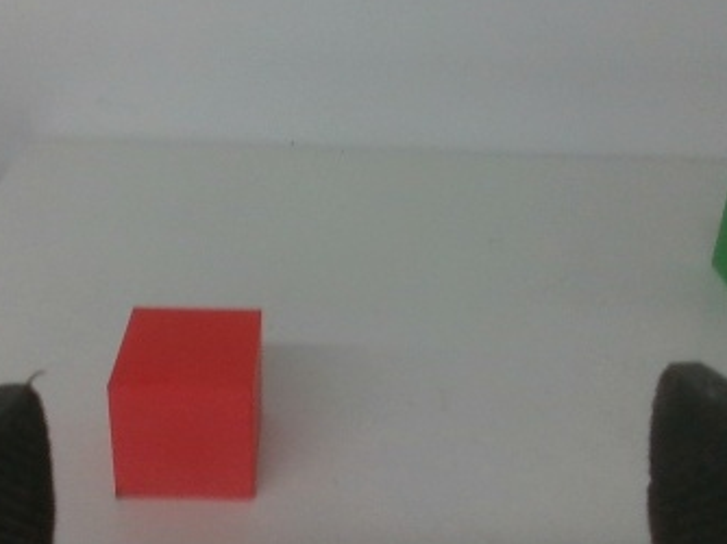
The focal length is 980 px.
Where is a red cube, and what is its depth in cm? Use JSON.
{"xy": [183, 379], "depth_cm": 33.9}
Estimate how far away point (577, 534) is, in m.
0.350
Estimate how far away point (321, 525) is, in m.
0.352
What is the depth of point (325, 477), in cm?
37.3
